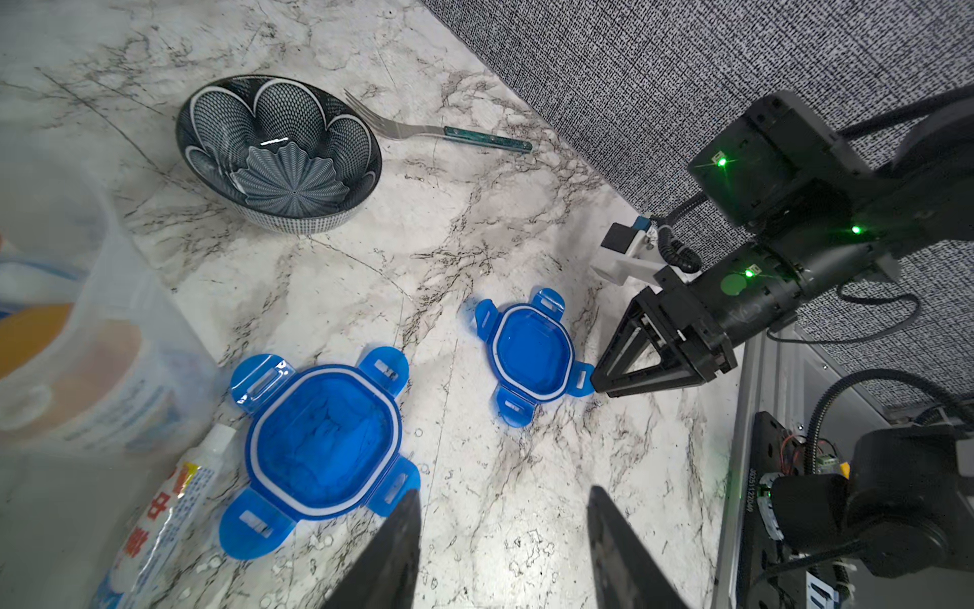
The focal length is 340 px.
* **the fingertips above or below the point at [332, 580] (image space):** above
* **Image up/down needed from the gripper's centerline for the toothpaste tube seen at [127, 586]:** down
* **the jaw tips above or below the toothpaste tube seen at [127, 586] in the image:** above
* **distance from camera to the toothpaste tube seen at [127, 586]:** 5.9 in
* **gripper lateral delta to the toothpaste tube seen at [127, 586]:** 6.5 in to the left
